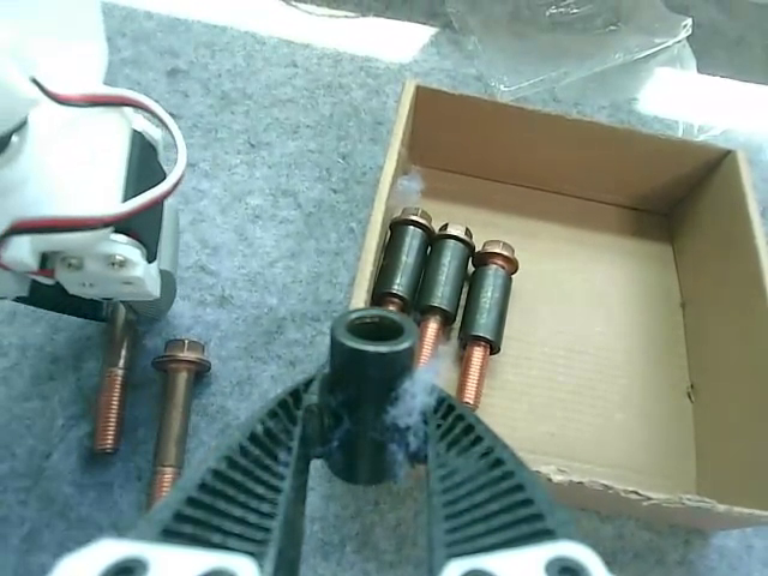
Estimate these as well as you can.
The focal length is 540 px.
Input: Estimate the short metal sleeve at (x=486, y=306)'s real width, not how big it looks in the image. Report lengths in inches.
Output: 0.7 inches.
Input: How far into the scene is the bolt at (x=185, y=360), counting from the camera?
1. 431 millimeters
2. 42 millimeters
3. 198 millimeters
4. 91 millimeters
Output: 3
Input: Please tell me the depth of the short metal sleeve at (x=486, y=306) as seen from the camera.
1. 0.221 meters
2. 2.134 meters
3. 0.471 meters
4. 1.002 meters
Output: 1
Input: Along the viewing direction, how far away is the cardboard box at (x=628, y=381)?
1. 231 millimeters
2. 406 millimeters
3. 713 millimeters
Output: 1
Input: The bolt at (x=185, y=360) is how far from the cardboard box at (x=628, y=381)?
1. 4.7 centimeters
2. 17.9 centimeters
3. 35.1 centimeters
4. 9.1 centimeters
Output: 2
